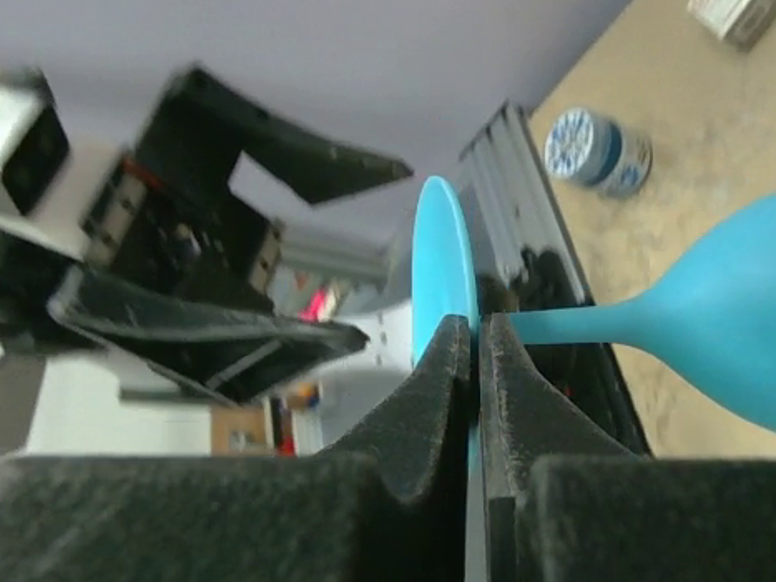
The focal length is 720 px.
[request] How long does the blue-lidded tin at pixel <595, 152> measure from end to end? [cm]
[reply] 9.1 cm.
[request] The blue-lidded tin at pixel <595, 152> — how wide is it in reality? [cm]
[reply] 5.7 cm.
